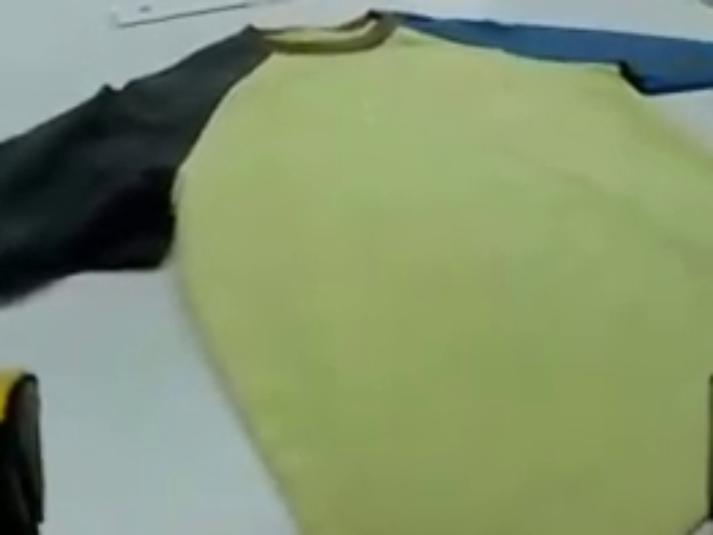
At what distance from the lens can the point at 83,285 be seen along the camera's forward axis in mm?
244

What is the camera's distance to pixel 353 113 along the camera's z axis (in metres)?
0.355

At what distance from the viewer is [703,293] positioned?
0.261 meters

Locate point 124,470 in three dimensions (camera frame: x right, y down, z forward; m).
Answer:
(-0.081, 0.076, 0.186)

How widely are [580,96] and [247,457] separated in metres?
0.343

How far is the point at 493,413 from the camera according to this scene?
215mm

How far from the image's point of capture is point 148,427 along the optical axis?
0.200 m

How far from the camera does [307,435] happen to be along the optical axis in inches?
8.06

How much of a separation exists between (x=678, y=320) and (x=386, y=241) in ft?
0.490

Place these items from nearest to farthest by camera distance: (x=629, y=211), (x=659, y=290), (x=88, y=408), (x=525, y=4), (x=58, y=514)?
(x=58, y=514), (x=88, y=408), (x=659, y=290), (x=629, y=211), (x=525, y=4)

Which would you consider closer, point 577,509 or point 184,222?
point 577,509

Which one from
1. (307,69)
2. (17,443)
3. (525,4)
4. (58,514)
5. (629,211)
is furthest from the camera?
(525,4)

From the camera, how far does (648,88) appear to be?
425mm

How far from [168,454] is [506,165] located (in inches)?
9.54

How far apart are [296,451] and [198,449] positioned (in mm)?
35

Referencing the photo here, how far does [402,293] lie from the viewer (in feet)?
0.837

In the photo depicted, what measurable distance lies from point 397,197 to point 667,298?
0.150m

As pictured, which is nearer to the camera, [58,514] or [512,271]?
[58,514]

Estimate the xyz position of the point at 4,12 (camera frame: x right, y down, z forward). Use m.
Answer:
(-0.371, -0.242, 0.472)

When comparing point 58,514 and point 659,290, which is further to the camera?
point 659,290

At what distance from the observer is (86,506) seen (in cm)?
17.4

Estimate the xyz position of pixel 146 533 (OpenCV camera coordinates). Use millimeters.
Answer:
(-69, 93, 171)

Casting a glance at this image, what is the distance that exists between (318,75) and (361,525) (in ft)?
1.001
